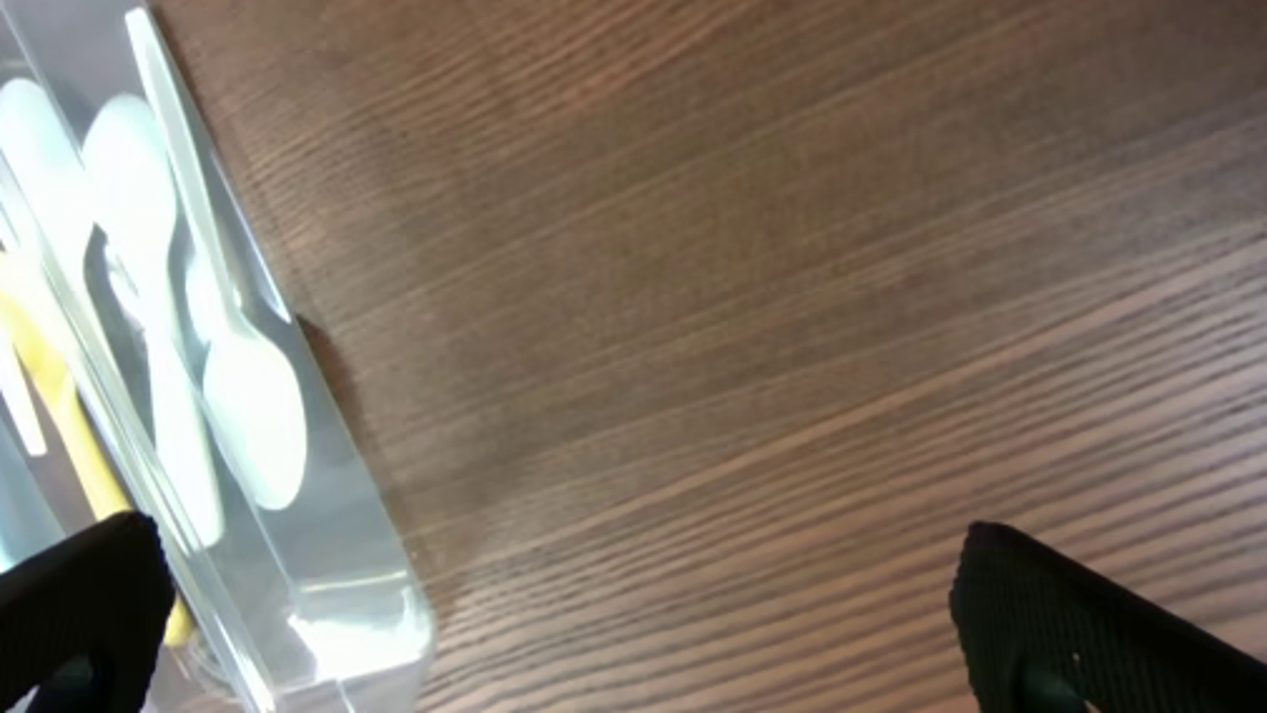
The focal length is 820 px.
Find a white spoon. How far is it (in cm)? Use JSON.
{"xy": [124, 151], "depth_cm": 27.2}
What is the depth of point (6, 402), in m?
0.301
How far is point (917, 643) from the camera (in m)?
0.261
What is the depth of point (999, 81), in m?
0.222
